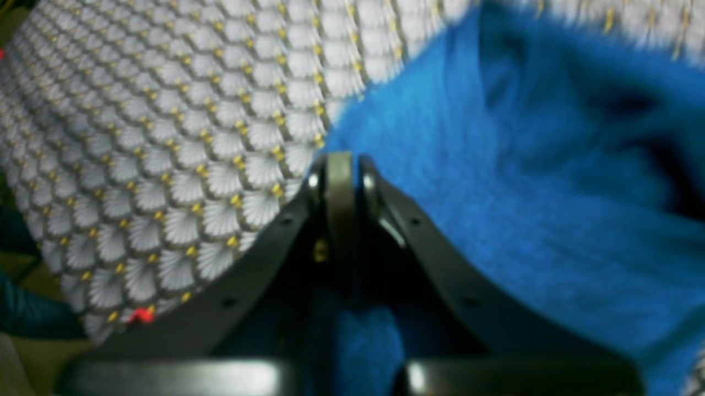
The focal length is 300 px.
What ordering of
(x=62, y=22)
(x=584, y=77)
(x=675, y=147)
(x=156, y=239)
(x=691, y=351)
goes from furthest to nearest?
(x=62, y=22)
(x=156, y=239)
(x=584, y=77)
(x=675, y=147)
(x=691, y=351)

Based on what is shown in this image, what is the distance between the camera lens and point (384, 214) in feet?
0.295

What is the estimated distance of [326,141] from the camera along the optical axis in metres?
0.181

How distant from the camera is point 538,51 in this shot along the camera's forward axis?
16.1 centimetres

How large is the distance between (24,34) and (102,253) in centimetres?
34.9

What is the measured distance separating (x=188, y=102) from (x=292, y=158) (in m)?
0.108

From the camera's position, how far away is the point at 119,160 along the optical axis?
22.5 centimetres

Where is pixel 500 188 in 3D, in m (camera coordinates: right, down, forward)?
(0.071, -0.005, 0.144)

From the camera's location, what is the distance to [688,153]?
127mm

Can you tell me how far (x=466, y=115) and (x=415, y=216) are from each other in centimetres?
10.2

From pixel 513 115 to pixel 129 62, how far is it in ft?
1.016

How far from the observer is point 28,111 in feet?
0.922

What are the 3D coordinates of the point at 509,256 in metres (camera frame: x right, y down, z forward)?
(0.067, 0.025, 0.130)

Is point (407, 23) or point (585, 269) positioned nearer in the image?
point (585, 269)

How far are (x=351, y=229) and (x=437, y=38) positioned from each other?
150 millimetres

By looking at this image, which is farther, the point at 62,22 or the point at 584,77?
the point at 62,22

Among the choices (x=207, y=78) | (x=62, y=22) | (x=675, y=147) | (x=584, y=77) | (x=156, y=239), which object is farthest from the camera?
(x=62, y=22)

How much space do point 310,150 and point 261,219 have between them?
2.00 inches

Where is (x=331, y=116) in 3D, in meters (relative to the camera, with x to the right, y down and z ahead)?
(-0.014, -0.052, 0.190)

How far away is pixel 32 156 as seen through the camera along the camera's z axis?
0.835 feet

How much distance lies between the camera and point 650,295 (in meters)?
0.111

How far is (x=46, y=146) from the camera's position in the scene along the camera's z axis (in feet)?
0.833
